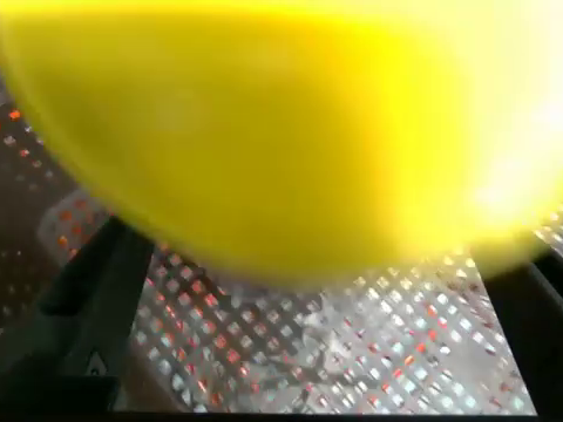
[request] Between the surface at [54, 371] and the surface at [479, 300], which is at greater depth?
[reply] surface at [479, 300]
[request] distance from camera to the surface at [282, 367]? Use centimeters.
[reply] 24.5
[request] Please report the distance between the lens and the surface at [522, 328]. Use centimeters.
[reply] 9.0
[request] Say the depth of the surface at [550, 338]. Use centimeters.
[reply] 8.0
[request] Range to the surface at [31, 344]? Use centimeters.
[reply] 6.9
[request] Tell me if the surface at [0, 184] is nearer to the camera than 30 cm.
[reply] yes
